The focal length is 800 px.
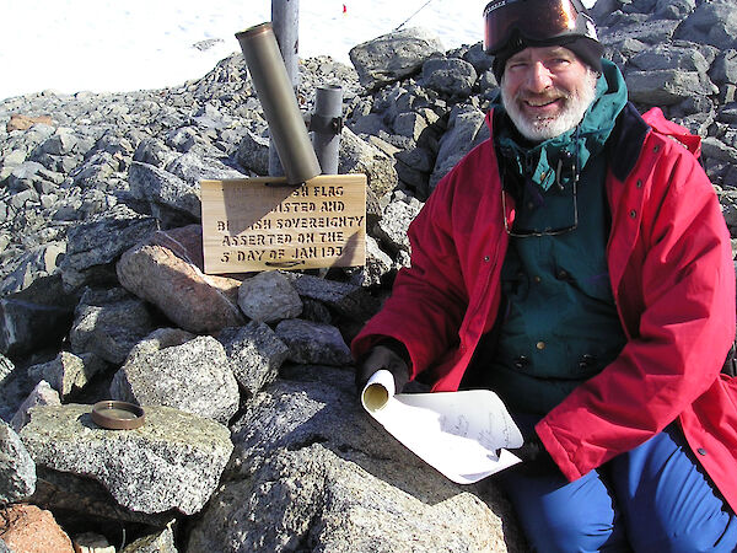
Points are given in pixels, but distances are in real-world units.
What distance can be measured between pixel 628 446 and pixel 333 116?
2.54m

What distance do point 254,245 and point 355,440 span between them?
4.77 ft

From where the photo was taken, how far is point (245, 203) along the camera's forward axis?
4.39 metres

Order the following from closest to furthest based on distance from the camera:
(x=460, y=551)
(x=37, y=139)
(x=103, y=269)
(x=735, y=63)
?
(x=460, y=551) → (x=103, y=269) → (x=735, y=63) → (x=37, y=139)

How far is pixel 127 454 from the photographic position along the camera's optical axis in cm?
316

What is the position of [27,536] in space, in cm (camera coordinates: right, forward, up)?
(-123, 294, -94)

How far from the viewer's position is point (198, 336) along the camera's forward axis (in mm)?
4351

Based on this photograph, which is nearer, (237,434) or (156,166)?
(237,434)

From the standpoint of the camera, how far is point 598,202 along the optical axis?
336cm

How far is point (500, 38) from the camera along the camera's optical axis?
11.4ft

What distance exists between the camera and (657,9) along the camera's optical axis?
9.86m

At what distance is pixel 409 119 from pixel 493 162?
3.97 meters

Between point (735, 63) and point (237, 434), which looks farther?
point (735, 63)

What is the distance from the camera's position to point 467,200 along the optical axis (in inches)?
148

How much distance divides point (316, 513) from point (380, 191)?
2.83 m

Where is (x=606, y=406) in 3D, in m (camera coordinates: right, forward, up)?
(0.93, 3.10, -0.51)

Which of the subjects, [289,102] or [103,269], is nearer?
[289,102]

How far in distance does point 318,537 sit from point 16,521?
1119 millimetres

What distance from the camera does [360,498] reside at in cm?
308

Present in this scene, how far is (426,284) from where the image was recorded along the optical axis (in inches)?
154

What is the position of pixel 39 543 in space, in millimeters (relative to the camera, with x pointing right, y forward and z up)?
(-1194, 2950, -972)

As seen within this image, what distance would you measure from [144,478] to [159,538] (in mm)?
343

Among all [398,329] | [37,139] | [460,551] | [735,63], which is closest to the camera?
[460,551]
